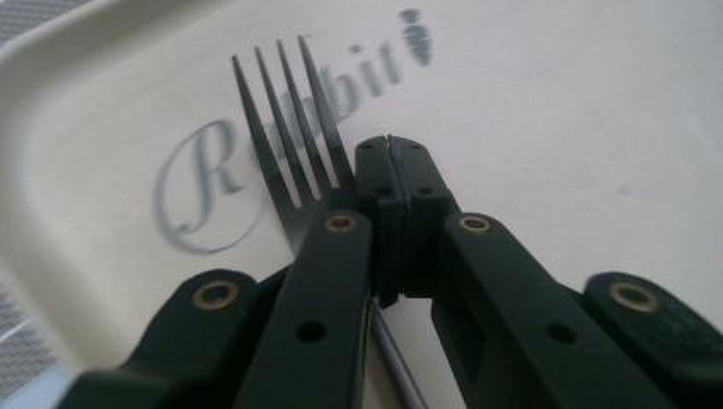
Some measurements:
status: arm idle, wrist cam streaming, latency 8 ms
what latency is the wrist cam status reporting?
8 ms
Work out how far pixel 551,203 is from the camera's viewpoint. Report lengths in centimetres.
12.1
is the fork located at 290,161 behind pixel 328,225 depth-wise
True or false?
true
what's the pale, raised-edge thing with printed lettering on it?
a shallow tray
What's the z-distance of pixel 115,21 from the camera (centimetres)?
9.7
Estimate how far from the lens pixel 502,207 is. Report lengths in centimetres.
11.7
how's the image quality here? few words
soft, slightly hazy, muted colours
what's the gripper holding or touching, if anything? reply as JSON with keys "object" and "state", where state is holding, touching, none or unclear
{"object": "fork", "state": "unclear"}
